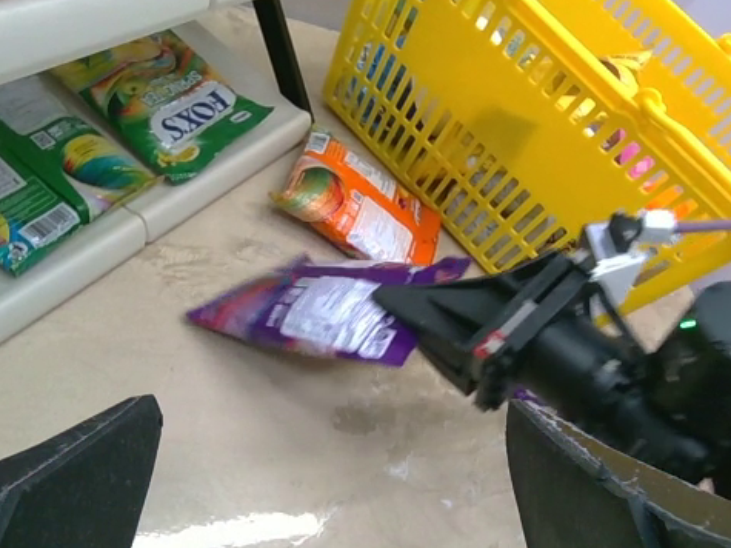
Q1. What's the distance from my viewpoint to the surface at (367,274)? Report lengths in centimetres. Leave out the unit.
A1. 42

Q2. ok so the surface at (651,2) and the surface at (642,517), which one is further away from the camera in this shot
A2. surface at (651,2)

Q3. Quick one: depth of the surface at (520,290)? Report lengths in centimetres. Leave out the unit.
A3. 36

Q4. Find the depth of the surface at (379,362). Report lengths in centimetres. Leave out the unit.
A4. 37

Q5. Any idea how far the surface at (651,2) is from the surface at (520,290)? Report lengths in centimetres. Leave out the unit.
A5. 49

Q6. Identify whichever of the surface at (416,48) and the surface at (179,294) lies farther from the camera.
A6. surface at (416,48)

